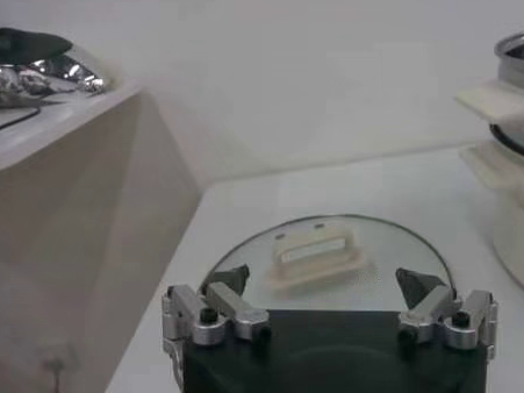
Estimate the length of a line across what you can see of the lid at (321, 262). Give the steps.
Actual size ≈ 27.3 cm
Opposite edges: (221, 261), (445, 264)
Apparent size = √((445 - 221)² + (264 - 261)²) = 224 px
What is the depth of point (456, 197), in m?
0.54
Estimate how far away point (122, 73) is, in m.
0.63
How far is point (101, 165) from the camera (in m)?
0.70
